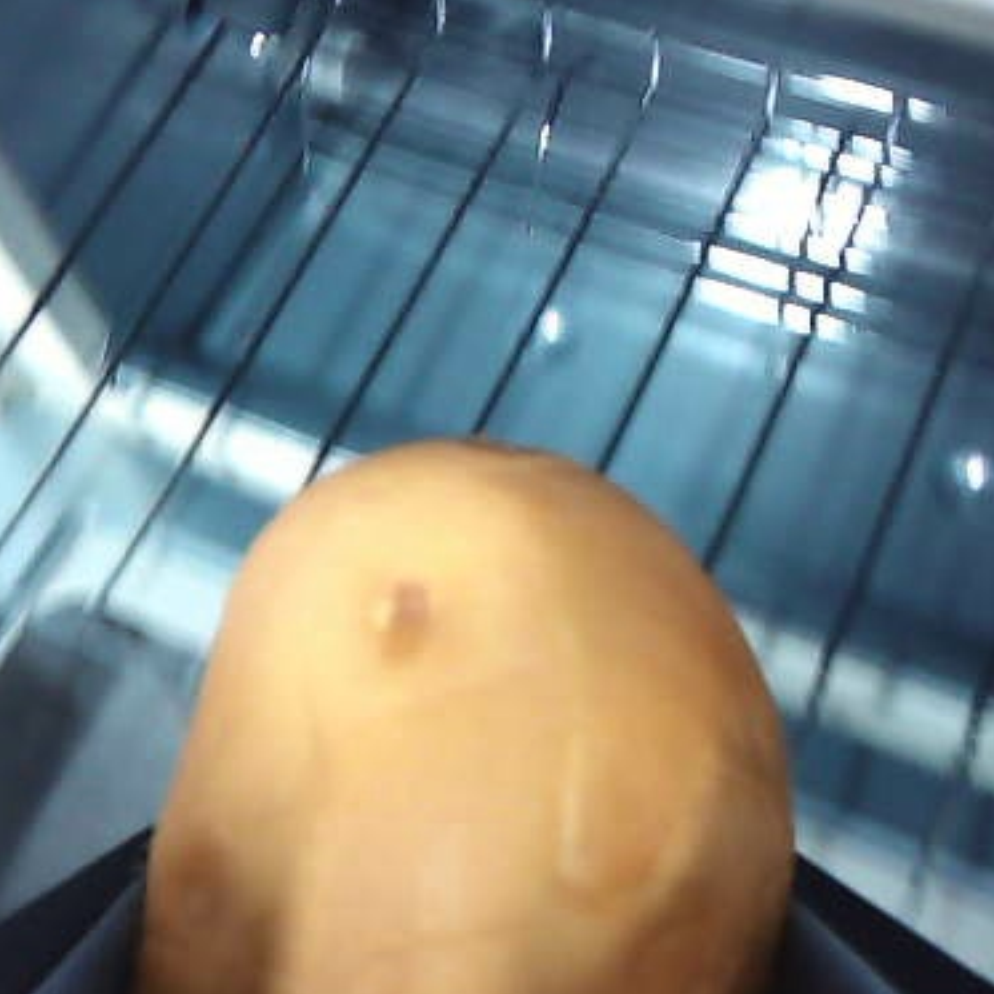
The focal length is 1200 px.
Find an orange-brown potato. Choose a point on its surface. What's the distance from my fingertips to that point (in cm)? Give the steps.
Where the fingertips would meet: at (465, 859), depth ~ 13.4 cm
Orange-brown potato: at (459, 846), depth ~ 8.6 cm
Forward = object depth - fingertip depth = 8.6 - 13.4 = -4.8 cm
Right of the fingertips ~ 0.0 cm
Down from the fingertips ~ -1.0 cm
Distance = sqrt(forward**2 + right**2 + down**2) = sqrt((-4.8)**2 + 0.0**2 + (-1.0)**2) = 4.9 cm
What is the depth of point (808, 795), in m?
0.25
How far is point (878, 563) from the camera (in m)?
0.26
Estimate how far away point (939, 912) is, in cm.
24.7
